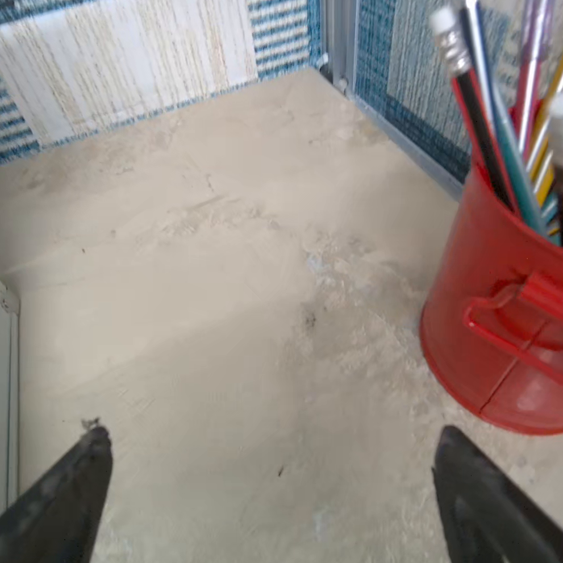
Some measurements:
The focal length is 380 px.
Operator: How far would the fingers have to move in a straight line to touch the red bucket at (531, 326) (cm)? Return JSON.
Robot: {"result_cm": 10.4}
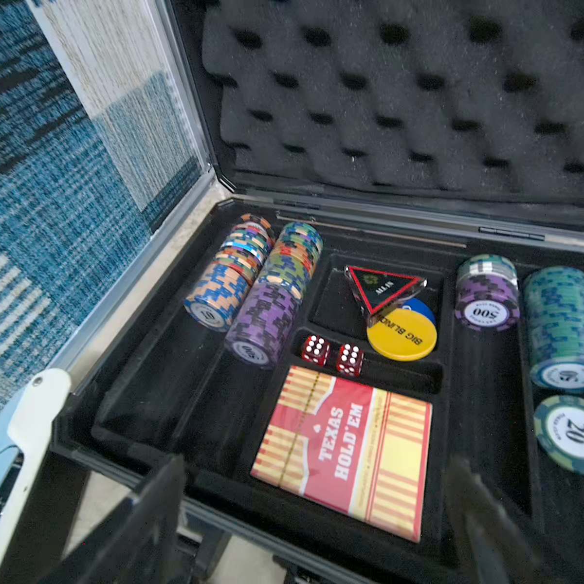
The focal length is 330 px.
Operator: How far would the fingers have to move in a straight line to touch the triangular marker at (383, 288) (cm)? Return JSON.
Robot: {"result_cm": 16.9}
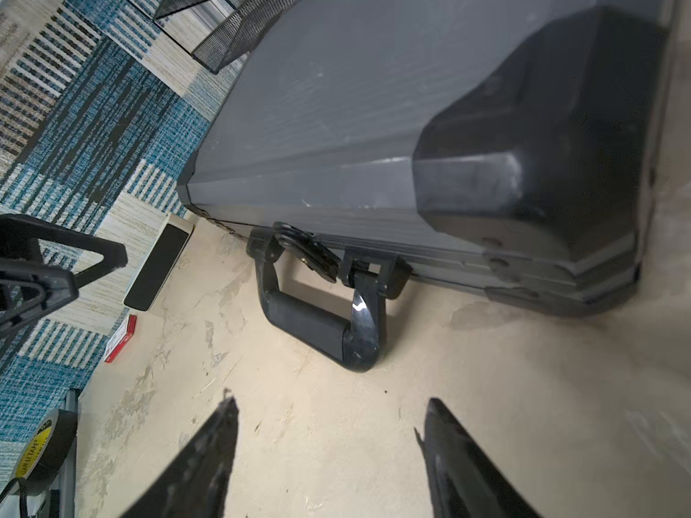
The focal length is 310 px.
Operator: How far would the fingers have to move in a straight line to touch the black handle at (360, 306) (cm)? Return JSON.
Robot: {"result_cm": 8.2}
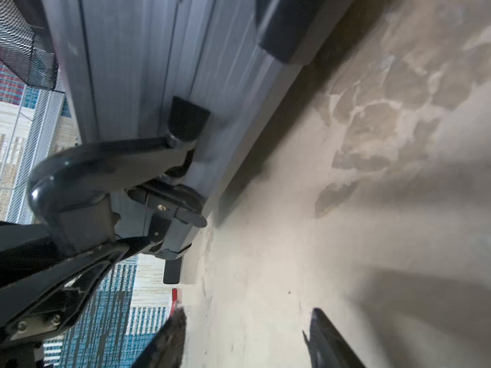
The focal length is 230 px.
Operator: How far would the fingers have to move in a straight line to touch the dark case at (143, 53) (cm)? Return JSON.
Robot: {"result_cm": 11.2}
